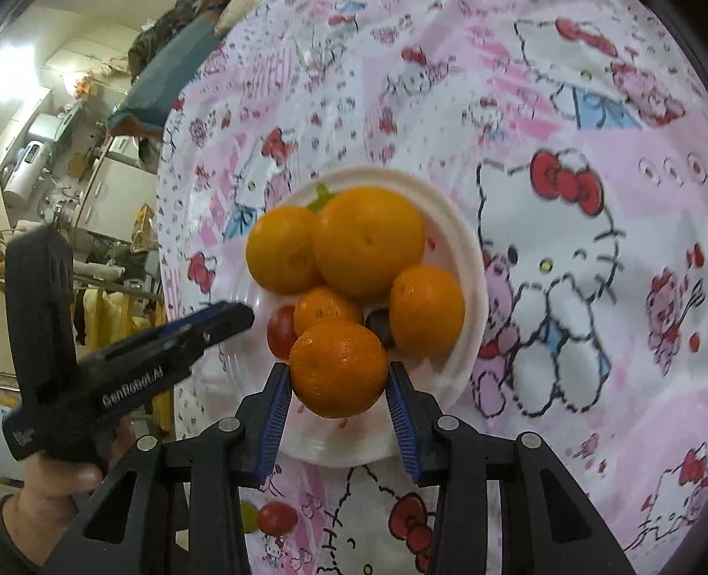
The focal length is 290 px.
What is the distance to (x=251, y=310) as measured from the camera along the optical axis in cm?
18.2

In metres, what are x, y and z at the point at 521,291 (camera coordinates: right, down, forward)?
(0.080, 0.001, 0.119)

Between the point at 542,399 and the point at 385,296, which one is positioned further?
the point at 385,296

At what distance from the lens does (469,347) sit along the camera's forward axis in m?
0.12

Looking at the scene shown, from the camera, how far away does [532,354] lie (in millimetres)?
111

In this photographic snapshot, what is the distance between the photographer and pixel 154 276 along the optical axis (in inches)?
62.40

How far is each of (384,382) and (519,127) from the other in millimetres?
161

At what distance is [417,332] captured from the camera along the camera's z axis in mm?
126

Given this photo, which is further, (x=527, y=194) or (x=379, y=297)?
(x=379, y=297)

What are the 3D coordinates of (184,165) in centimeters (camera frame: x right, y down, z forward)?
(-26.3, -19.6, 36.4)

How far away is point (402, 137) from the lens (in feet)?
0.61

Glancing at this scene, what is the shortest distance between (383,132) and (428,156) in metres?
0.05

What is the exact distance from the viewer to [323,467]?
0.17m

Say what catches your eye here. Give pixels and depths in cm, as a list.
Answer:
- tangerine (338,367): 10.4 cm
- pale green grape (248,515): 17.8 cm
- red cherry tomato (281,331): 18.7 cm

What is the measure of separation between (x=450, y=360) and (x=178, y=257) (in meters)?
0.41

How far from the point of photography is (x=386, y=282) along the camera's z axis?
0.15 meters

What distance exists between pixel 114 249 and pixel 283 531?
7.771ft

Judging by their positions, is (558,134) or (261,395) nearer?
(261,395)
